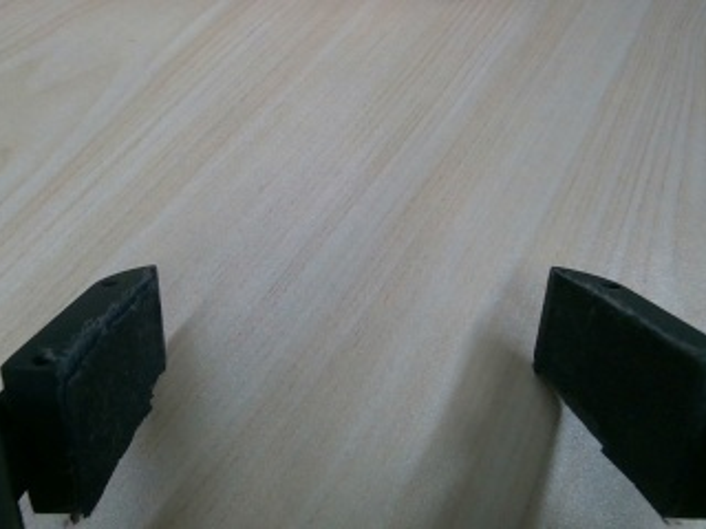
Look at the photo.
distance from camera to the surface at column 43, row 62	139mm
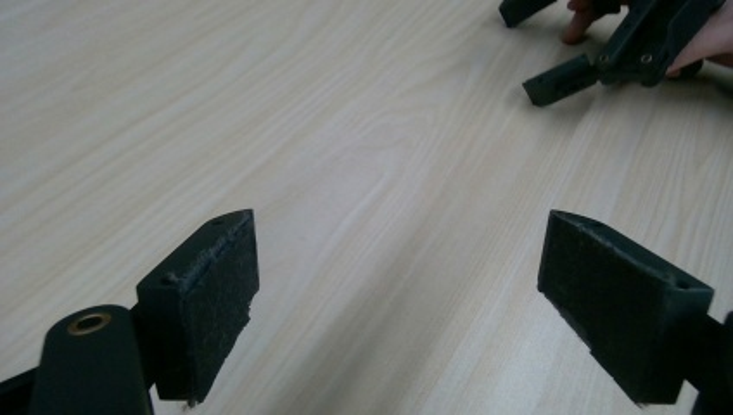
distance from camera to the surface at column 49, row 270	177mm
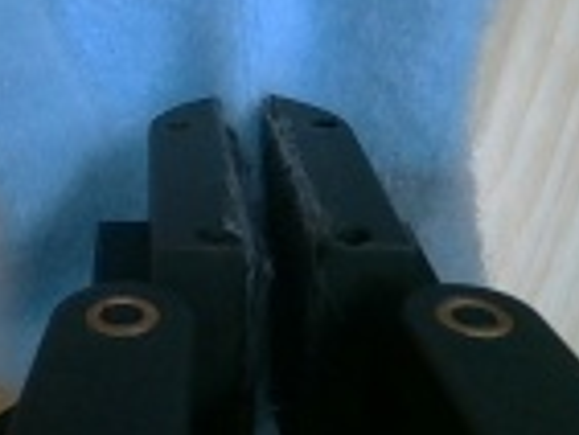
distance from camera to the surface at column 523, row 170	146mm
